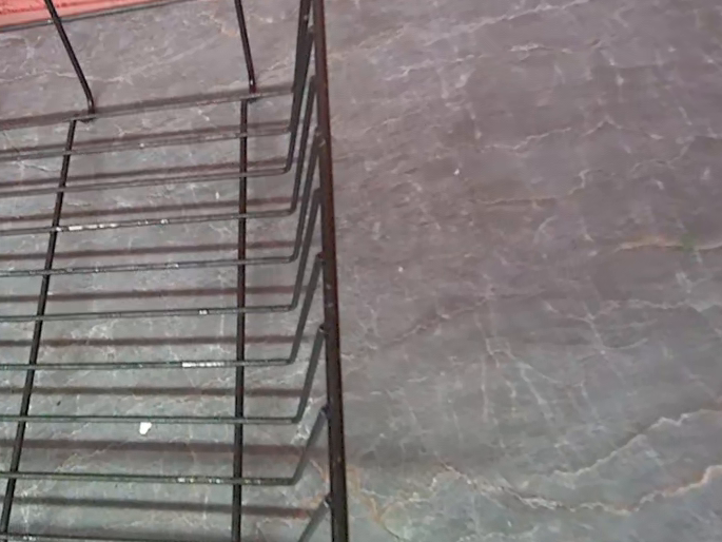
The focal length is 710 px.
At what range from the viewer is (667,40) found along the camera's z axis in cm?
43.5

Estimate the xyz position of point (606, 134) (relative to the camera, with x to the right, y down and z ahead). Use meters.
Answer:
(0.121, -0.069, 0.413)

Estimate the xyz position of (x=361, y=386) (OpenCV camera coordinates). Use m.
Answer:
(-0.004, 0.051, 0.361)

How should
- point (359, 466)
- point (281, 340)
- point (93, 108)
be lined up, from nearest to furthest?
point (359, 466)
point (281, 340)
point (93, 108)

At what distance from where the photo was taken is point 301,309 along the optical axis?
1.219ft

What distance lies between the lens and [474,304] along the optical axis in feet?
1.23

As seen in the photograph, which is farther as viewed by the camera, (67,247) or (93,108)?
(93,108)

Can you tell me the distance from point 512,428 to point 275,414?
0.10 metres

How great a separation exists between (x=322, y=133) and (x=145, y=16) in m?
0.27

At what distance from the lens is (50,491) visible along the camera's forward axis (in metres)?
0.34

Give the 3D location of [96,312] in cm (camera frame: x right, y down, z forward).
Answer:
(-14.7, 2.3, 37.8)

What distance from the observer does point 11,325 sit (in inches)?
14.82

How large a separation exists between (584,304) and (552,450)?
67mm

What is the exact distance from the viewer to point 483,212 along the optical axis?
39.6 centimetres

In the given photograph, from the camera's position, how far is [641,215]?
39.2 centimetres

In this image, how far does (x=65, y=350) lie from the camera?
36.9cm

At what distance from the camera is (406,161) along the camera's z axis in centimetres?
41.2

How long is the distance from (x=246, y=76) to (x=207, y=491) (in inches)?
9.33

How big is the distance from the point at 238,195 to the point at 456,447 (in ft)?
0.54

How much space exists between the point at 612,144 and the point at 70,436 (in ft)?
1.03

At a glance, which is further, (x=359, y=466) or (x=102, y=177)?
(x=102, y=177)

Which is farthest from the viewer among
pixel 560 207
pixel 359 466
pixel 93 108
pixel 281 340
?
pixel 93 108

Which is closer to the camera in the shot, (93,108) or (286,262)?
(286,262)
